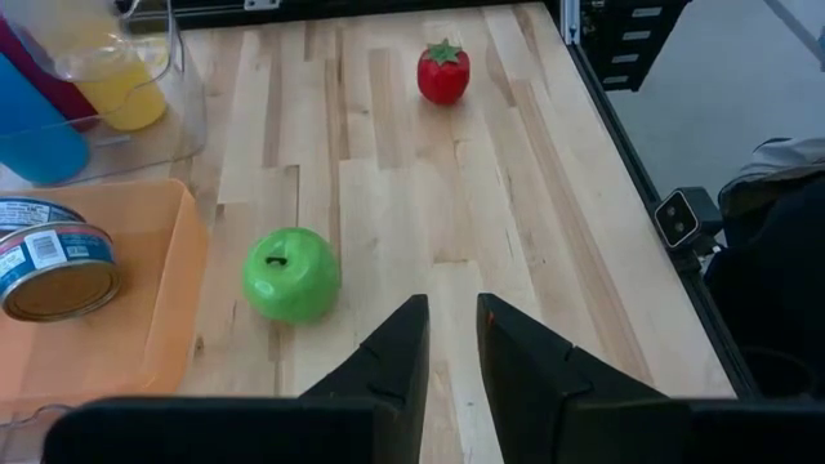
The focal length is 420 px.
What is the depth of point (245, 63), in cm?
56.4
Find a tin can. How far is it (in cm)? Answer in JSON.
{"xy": [58, 268], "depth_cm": 32.3}
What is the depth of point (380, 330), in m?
0.082
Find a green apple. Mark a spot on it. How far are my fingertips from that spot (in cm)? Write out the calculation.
Where the fingertips would meet: at (454, 308), depth ≈ 11.0 cm
Green apple: at (290, 266), depth ≈ 32.9 cm
Forward = object depth - fingertip depth = 32.9 - 11.0 = 21.9 cm
Right of the fingertips ≈ -10.9 cm
Down from the fingertips ≈ 0.5 cm
Distance = sqrt(forward^2 + right^2 + down^2) = sqrt(21.9^2 + (-10.9)^2 + 0.5^2) = 24.5 cm
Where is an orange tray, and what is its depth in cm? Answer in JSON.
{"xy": [107, 353], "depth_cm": 36.2}
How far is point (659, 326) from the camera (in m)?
0.368
